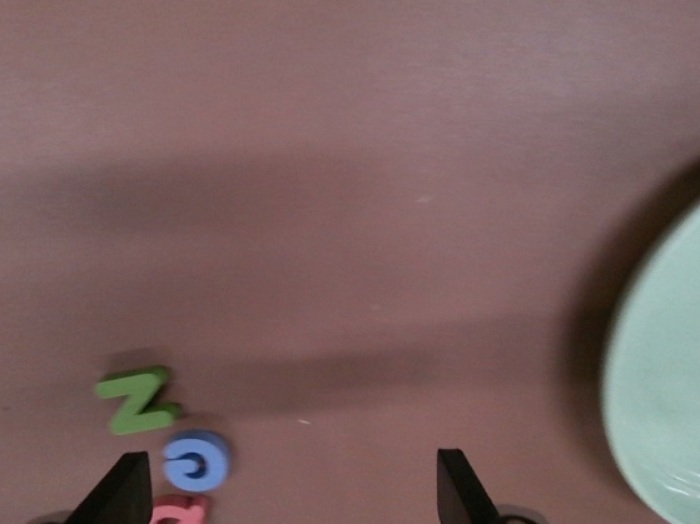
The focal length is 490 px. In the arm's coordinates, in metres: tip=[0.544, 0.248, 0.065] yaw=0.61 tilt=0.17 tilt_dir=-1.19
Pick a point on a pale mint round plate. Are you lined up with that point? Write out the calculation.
Pale mint round plate: at (664, 367)
Where the gripper would land: (307, 366)
Offset right in the image ≈ 0.165 m
Offset up in the image ≈ 0.003 m
Image right, in the arm's axes = (cos(yaw), sin(yaw)) = (cos(0.61), sin(0.61)) = (0.820, 0.573)
Image up, in the arm's axes = (-sin(yaw), cos(yaw)) = (-0.573, 0.820)
Move = offset right × image right + offset up × image up = 0.165 × (0.820, 0.573) + 0.003 × (-0.573, 0.820) = (0.134, 0.097) m
Target = tip + move = (0.544, 0.248) + (0.134, 0.097) = (0.678, 0.345) m
Distance to move = √(0.134² + 0.097²) = 0.165 m
Lined up (within 0.02 m)? 0.165 ≥ 0.02, so no
